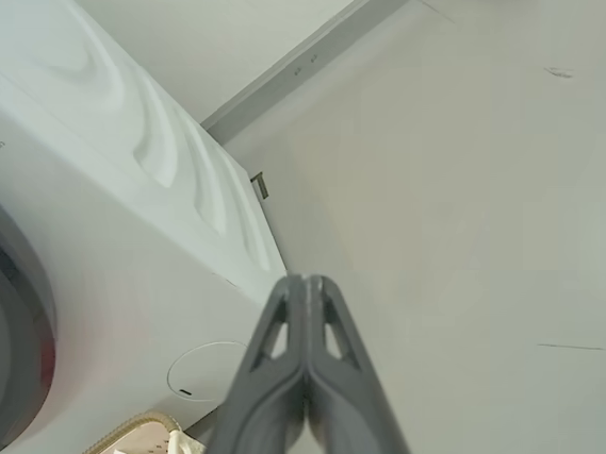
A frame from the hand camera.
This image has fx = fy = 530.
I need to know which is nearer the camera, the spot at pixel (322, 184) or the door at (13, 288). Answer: The door at (13, 288).
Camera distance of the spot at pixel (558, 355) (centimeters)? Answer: About 47.1 cm.
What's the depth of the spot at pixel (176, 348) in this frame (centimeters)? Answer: About 54.5 cm.
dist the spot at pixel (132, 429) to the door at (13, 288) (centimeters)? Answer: About 21.1 cm.
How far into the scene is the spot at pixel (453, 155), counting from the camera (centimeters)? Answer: About 69.7 cm.
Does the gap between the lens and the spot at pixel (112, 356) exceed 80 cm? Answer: No.
